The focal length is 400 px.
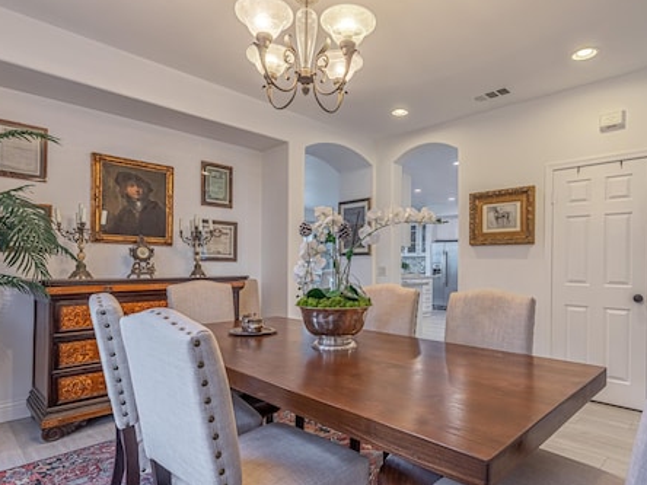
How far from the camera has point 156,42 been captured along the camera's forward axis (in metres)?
2.96

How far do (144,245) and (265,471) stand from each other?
2725 millimetres

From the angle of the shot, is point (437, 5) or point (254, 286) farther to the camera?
point (254, 286)

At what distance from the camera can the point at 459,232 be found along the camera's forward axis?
4.10 meters

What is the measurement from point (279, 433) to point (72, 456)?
1707mm

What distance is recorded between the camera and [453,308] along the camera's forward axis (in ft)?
6.96

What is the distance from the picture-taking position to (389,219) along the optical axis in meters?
1.78

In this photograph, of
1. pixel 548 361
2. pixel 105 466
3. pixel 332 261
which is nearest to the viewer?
pixel 548 361

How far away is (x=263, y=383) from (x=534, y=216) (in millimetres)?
3169

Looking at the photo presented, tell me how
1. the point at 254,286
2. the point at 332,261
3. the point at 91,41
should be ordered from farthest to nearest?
1. the point at 254,286
2. the point at 91,41
3. the point at 332,261

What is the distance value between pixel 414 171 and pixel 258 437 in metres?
5.81

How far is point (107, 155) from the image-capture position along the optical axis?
3.46 m

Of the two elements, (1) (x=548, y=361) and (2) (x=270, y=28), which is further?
(2) (x=270, y=28)

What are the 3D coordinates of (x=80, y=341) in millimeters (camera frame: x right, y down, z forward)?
(-1611, 676, 2770)

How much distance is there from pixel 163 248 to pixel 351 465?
2.99 m

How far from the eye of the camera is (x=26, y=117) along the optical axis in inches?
124

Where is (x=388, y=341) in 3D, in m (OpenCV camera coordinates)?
(0.33, 0.50, 1.93)

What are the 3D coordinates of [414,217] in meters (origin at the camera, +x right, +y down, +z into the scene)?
(0.40, -0.10, 1.73)

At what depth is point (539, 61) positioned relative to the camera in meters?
2.97

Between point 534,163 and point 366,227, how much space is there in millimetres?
2578

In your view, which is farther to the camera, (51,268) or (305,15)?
(51,268)

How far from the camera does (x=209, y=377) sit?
93cm

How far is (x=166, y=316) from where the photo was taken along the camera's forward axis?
3.41 feet
